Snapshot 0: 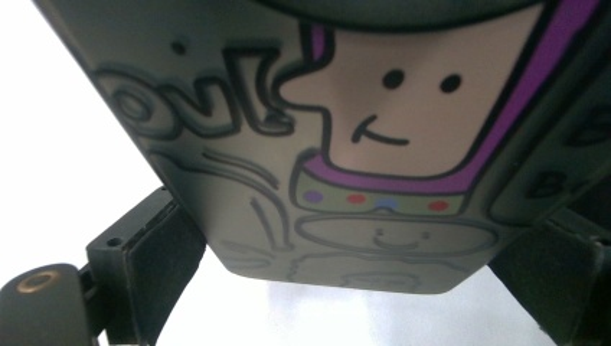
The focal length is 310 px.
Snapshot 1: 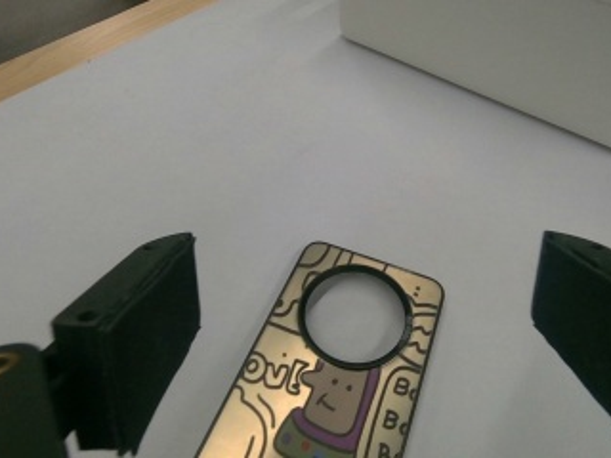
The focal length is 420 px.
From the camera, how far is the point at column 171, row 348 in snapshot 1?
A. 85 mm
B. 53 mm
A. 85 mm
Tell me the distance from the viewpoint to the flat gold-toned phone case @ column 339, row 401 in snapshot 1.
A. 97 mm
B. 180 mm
B. 180 mm
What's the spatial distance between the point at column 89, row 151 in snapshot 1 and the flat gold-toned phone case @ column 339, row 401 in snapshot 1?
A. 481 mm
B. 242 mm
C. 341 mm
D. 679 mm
B. 242 mm
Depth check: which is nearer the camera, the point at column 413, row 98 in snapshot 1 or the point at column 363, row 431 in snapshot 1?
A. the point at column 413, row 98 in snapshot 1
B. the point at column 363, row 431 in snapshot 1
B. the point at column 363, row 431 in snapshot 1
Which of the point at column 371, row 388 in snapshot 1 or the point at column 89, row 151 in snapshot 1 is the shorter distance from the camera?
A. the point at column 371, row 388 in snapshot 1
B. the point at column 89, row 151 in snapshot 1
A. the point at column 371, row 388 in snapshot 1
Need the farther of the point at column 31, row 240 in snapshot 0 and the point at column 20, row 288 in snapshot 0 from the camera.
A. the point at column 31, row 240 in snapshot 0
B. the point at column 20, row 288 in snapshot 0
A. the point at column 31, row 240 in snapshot 0
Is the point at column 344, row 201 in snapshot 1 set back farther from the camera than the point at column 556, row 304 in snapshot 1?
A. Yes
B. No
A. Yes
